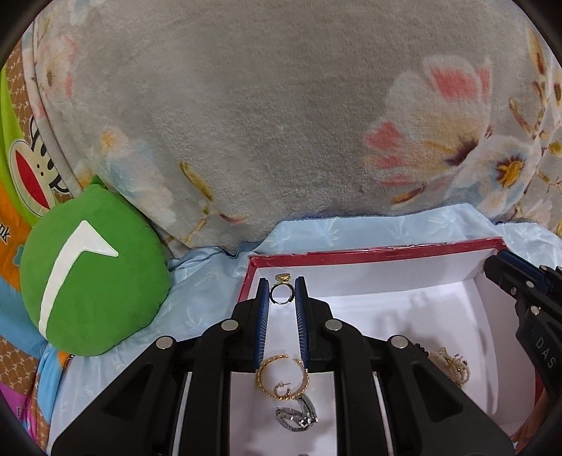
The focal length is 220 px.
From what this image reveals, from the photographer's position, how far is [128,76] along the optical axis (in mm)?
154

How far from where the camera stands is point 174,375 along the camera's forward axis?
2.31 inches

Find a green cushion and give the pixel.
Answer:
(91, 274)

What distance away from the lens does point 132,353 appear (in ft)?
0.786

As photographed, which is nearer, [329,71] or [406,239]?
[329,71]

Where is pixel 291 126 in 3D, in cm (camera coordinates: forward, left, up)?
(21.3, -1.1, 10.8)

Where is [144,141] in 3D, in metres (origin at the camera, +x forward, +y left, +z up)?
(0.222, 0.176, 0.111)

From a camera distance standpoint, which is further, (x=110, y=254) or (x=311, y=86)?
(x=110, y=254)

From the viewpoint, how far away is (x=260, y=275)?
0.802 ft

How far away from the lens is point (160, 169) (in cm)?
25.7

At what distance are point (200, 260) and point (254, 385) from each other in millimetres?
250

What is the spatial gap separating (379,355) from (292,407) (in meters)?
0.183

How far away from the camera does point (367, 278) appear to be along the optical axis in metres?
0.238

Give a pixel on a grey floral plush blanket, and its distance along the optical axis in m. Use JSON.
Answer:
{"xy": [281, 122], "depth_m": 0.210}

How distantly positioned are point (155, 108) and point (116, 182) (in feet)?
0.531

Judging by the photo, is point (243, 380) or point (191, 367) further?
point (243, 380)

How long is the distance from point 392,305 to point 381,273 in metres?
0.056

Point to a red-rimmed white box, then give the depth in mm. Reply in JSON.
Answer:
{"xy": [369, 255], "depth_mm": 212}

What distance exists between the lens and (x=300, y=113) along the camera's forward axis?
7.88 inches

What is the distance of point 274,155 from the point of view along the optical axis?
243mm
